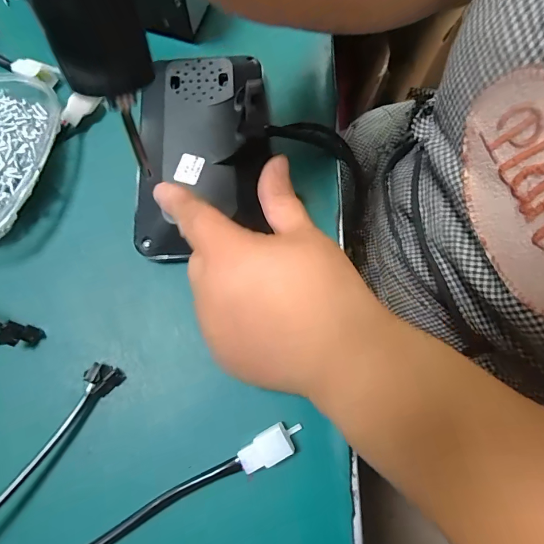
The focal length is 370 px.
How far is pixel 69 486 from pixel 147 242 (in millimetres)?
151

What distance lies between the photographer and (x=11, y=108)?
265 millimetres

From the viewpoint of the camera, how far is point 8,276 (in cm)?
24.5

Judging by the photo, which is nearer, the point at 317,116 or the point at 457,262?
the point at 457,262

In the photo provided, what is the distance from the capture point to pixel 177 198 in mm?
210

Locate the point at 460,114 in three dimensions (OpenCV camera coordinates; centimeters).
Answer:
(11.4, -9.6, 22.5)

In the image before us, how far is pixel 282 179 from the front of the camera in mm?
215

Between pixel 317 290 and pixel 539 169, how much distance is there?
0.405 ft

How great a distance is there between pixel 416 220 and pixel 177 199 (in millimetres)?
190

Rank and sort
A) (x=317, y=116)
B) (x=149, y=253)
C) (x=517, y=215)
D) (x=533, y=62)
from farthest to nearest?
(x=317, y=116) → (x=149, y=253) → (x=517, y=215) → (x=533, y=62)

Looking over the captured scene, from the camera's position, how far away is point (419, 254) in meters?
0.30

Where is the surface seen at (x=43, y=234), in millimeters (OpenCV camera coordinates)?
(-160, -26, 258)

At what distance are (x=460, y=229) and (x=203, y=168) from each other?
181mm

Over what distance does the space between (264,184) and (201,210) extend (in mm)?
41

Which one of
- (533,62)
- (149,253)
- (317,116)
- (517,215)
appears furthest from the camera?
(317,116)

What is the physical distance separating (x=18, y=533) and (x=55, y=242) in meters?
0.17

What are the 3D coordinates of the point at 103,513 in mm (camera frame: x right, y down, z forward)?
(-95, 135, 208)

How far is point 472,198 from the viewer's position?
9.00 inches

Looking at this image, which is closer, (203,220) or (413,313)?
(203,220)

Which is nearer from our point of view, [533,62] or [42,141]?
[533,62]

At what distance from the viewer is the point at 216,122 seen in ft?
0.82

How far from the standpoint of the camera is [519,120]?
184 millimetres

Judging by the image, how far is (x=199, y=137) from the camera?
24.7 centimetres
